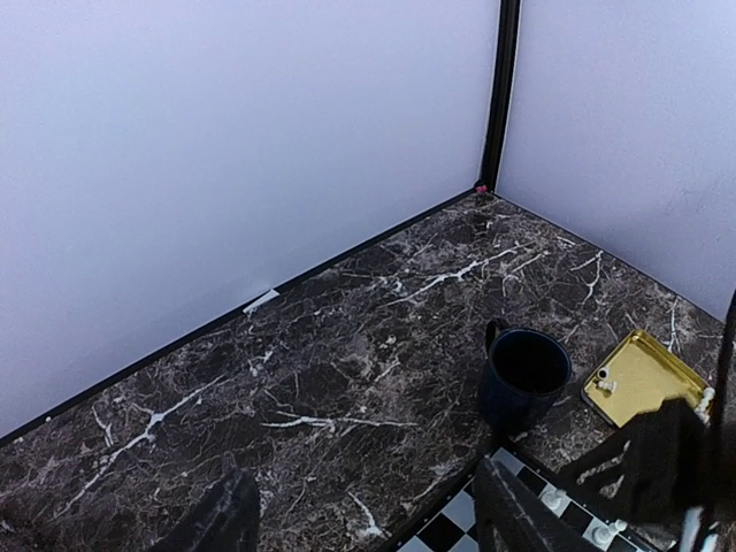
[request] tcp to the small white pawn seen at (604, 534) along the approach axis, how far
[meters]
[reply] 0.087 m in the pointing direction.
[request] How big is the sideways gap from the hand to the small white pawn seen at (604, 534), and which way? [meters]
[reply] That's 0.232 m to the right.
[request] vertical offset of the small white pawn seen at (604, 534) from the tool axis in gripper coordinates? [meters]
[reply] Move 0.246 m down.
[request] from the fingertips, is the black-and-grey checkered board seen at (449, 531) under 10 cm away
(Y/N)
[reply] N
